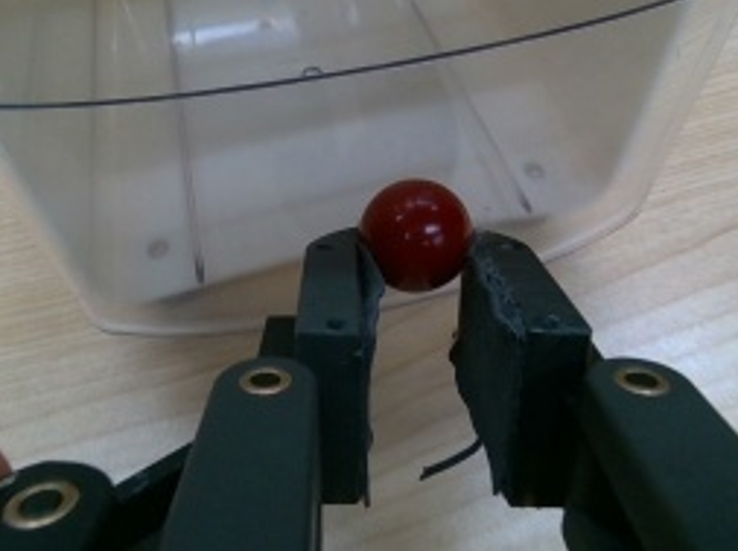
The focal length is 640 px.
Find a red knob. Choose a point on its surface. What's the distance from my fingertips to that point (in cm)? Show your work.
Where the fingertips would meet: pixel (406, 285), depth ≈ 11.2 cm
Red knob: pixel (418, 231), depth ≈ 10.5 cm
Ahead = object depth − fingertip depth = 10.5 − 11.2 = -0.7 cm
Right of the fingertips ≈ 0.1 cm
Down from the fingertips ≈ -0.9 cm
Straight-line distance = √(ahead² + right² + down²) = √((-0.7)² + 0.1² + (-0.9)²) = 1.1 cm
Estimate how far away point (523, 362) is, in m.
0.077
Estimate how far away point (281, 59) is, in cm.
22.2
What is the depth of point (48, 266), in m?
0.172
